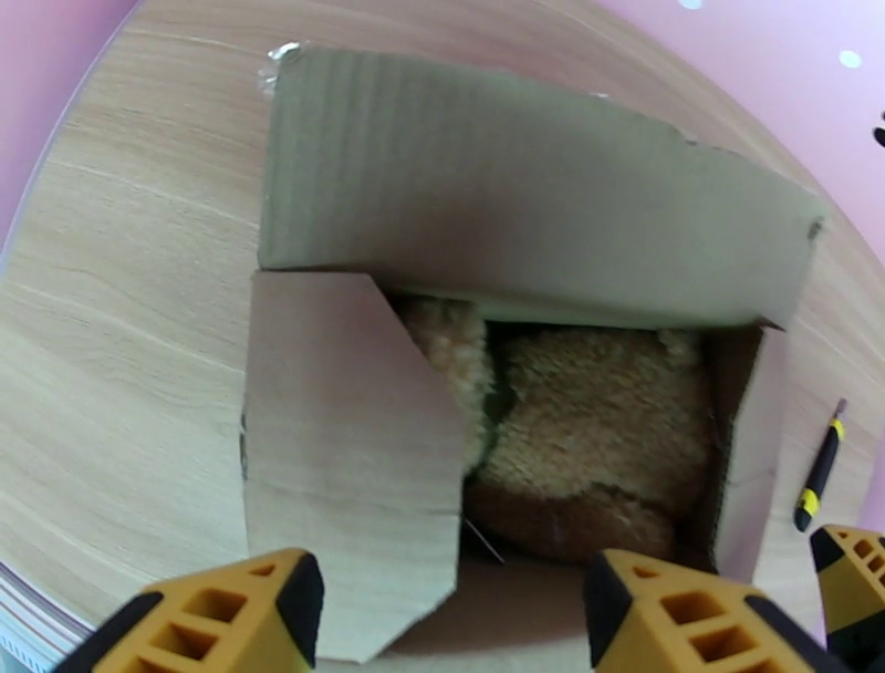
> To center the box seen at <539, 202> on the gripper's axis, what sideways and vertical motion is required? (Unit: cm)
2.5 centimeters right, 6.1 centimeters up
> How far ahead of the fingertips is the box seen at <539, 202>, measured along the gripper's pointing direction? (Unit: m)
0.080 meters
